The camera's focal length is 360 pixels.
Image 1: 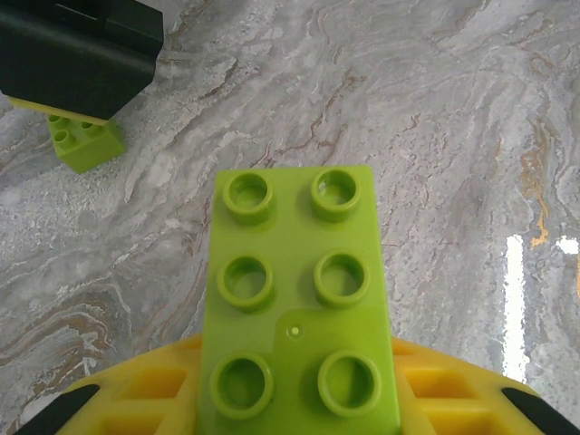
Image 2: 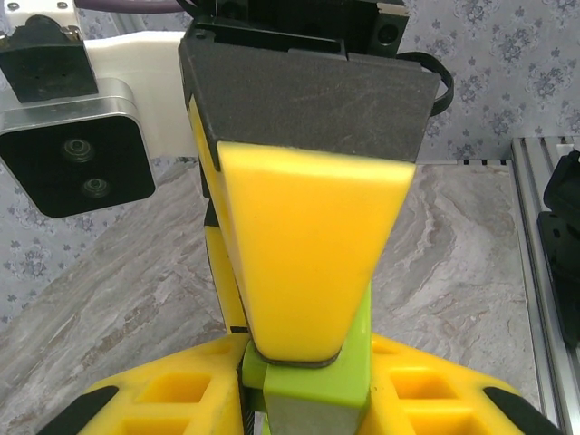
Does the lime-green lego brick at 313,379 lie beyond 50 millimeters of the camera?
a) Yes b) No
a)
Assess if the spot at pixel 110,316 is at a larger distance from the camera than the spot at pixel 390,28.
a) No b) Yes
b)
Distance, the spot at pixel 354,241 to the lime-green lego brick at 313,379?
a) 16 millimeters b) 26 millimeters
b)
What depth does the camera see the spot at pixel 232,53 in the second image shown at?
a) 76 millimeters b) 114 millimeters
a)
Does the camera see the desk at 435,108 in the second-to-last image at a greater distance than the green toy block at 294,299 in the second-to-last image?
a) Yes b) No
a)
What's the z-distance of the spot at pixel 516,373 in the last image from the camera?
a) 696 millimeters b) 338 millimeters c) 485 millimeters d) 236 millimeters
b)
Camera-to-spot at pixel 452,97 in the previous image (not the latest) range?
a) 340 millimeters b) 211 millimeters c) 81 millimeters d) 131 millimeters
b)
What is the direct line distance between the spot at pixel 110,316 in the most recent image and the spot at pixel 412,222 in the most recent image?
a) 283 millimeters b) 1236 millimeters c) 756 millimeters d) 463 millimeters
d)
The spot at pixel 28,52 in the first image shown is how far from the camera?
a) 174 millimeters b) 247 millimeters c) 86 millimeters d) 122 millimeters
d)
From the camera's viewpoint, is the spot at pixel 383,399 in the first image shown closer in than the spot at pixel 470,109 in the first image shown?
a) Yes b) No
a)
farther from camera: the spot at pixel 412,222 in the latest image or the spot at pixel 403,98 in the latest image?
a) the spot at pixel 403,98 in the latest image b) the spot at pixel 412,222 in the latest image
b)
